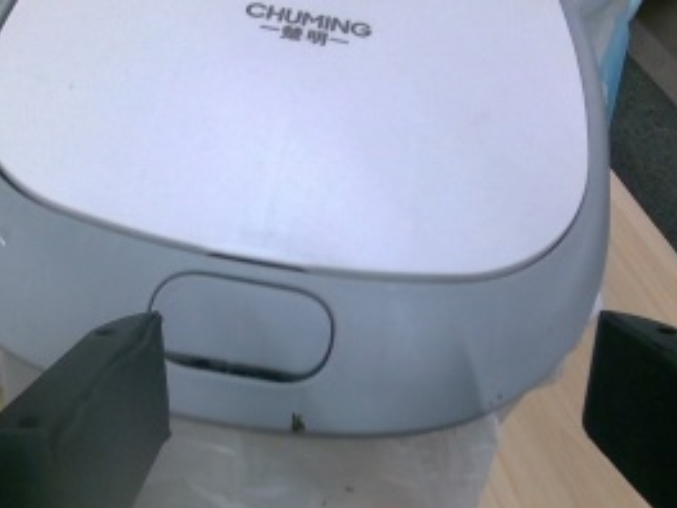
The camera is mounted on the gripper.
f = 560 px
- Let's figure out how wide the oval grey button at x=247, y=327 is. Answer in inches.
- Approx. 0.8 inches.
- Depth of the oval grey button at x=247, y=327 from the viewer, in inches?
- Approx. 5.0 inches.
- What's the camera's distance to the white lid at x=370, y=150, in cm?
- Approx. 14.6 centimeters.
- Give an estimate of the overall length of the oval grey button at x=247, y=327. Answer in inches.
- Approx. 1.5 inches.
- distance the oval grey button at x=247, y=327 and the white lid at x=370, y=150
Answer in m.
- Approx. 0.058 meters.
